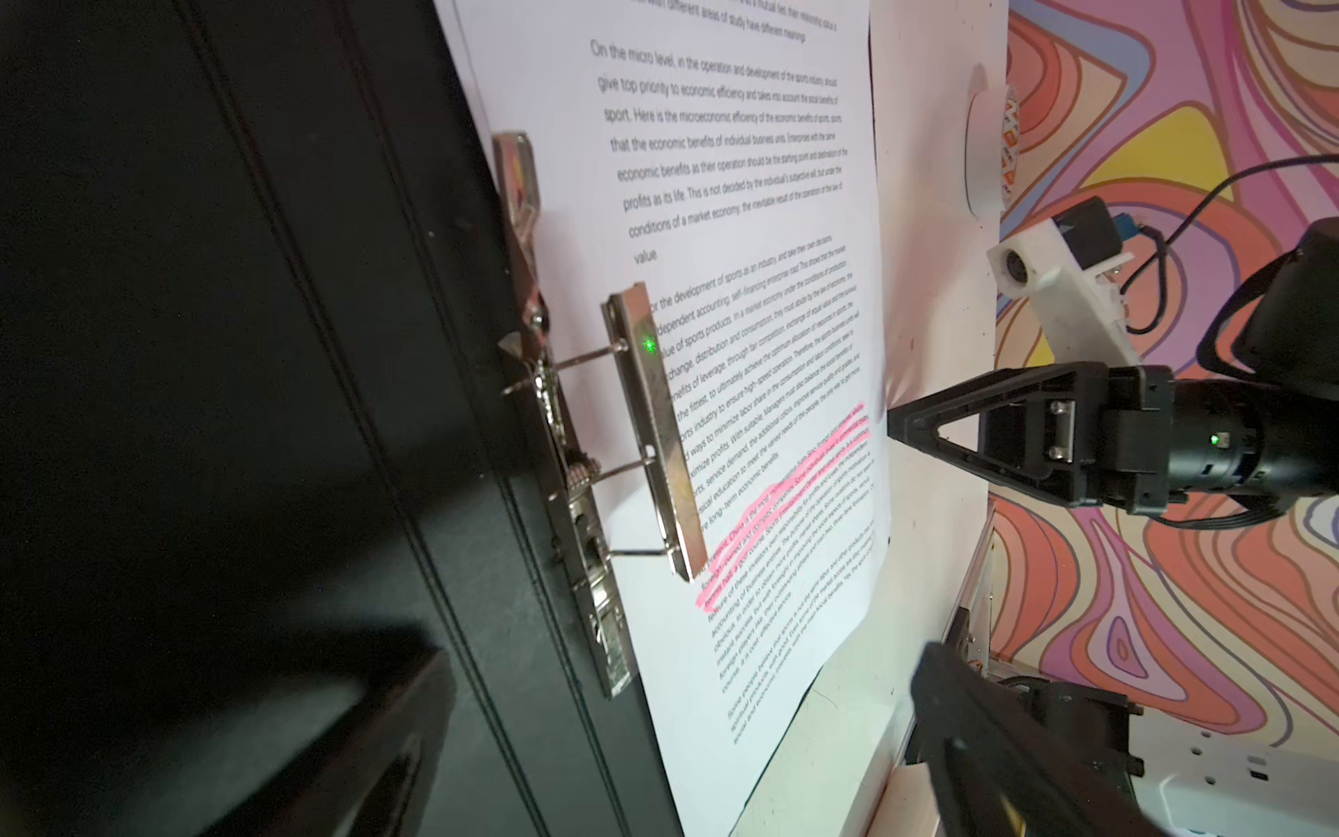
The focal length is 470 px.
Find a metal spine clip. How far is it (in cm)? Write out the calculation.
Pixel: (569, 469)
Edges: (524, 422), (668, 389)
Size in the image = √((668 - 524)² + (422 - 389)²) = 148 px
Actual size ≈ 3.4 cm
Depth = focal length · actual size / size in the image = 470 · 3.4 / 148 = 10.8 cm
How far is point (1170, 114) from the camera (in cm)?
45.1
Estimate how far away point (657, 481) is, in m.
0.113
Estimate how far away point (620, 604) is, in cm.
13.3
